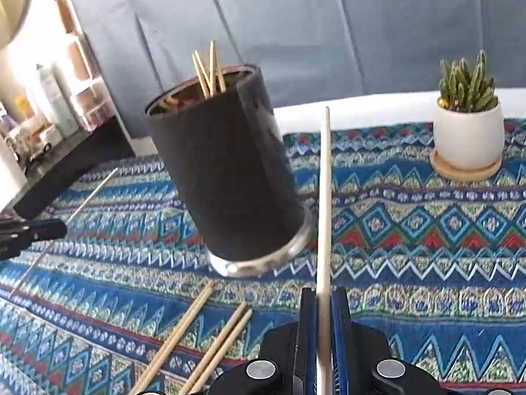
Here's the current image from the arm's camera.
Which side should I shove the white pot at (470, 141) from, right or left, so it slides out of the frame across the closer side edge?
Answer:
Left
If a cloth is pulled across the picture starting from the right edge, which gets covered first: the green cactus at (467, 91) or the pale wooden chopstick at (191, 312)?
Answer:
The green cactus
